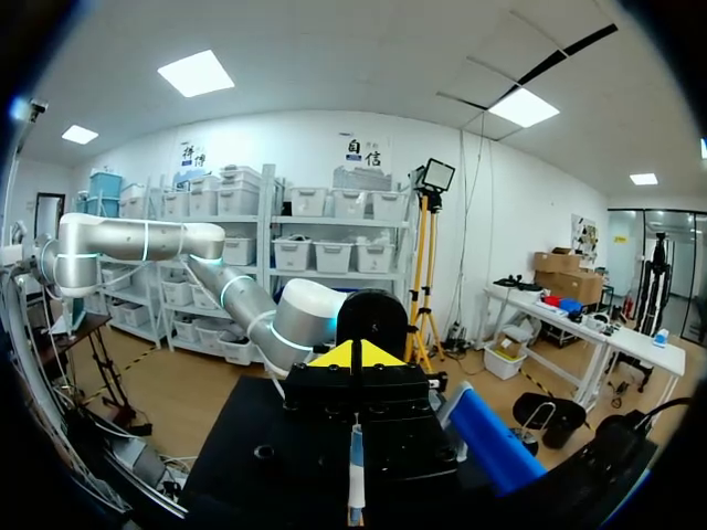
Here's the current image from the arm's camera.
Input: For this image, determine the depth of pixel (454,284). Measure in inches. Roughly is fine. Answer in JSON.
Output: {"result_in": 99}
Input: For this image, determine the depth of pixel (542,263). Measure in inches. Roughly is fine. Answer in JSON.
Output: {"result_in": 94}
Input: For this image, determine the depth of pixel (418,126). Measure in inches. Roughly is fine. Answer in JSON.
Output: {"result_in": 90}
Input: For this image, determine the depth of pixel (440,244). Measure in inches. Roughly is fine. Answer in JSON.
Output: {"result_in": 96}
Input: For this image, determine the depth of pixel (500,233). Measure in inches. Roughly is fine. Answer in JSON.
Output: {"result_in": 100}
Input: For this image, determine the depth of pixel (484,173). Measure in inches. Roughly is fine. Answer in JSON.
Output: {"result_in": 96}
